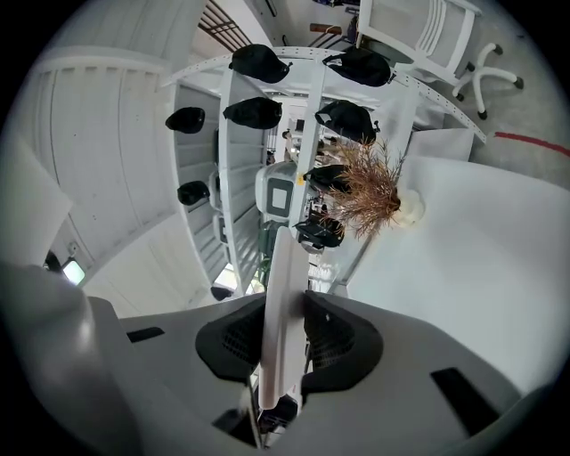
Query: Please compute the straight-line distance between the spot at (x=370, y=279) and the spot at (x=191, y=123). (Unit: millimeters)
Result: 1129 millimeters
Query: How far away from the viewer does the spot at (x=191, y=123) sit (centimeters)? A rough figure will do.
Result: 51 centimeters
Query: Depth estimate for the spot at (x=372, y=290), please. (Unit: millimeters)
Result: 426 millimeters
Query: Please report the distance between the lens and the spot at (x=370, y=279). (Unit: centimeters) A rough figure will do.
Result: 46 centimeters
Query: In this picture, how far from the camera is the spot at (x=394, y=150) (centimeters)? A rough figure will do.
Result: 47 centimeters
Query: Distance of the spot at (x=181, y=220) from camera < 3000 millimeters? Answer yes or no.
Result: Yes
